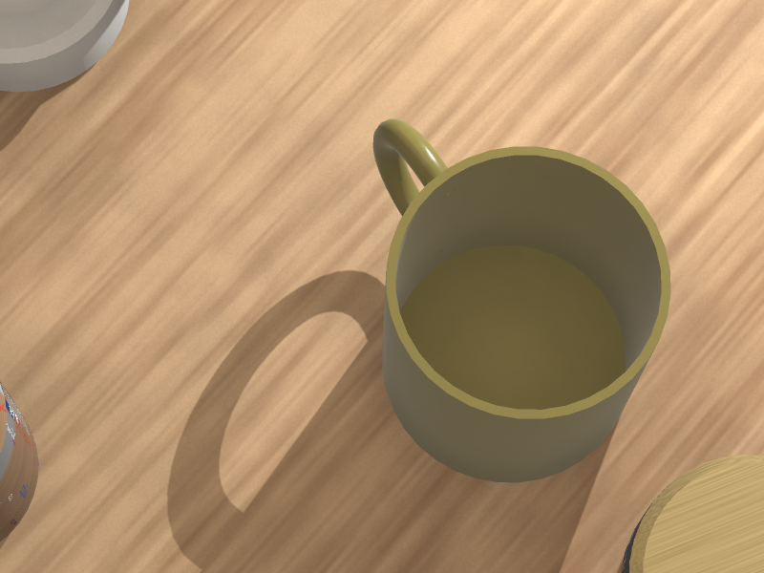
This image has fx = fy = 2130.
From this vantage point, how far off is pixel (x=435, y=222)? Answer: approx. 71.9 cm
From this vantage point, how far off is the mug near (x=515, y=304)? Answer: approx. 77.0 cm
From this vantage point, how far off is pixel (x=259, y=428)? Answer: approx. 76.0 cm
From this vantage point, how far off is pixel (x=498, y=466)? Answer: approx. 73.0 cm
